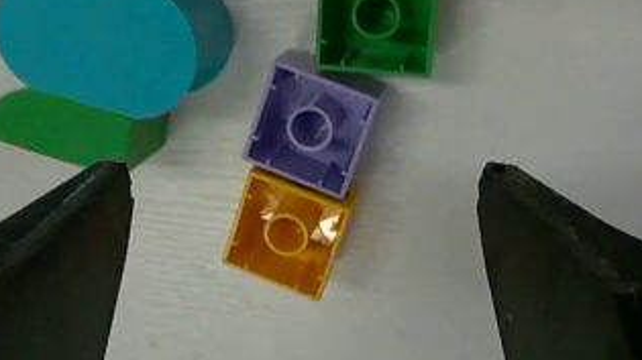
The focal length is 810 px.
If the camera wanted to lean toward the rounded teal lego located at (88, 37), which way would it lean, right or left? Left.
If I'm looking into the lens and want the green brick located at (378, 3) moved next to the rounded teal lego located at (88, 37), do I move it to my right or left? Right.
